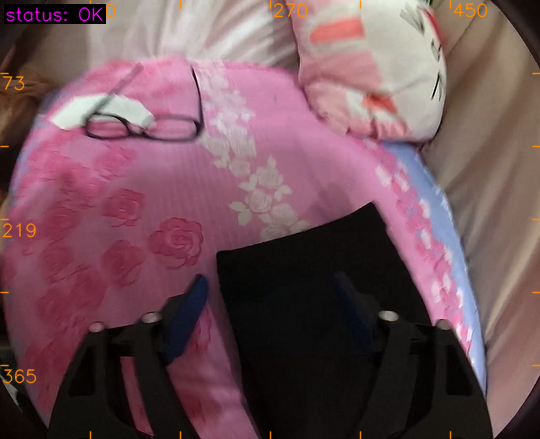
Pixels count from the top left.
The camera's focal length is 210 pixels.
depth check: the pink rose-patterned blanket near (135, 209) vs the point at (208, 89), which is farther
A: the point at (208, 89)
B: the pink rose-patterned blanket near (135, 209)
A

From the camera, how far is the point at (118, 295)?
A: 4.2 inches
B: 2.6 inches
A

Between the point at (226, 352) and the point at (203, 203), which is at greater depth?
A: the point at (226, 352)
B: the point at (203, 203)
B

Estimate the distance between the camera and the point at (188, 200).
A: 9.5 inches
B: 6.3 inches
B

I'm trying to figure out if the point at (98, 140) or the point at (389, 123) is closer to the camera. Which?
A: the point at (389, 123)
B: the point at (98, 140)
B

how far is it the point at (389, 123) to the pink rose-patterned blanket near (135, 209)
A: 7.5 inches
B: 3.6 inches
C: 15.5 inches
C

